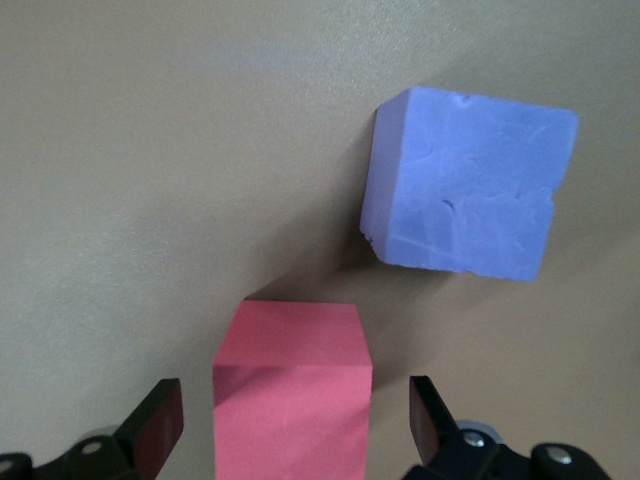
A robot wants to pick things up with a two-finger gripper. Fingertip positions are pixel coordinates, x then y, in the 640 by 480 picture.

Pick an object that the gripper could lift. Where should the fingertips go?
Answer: [[422, 276], [459, 78]]

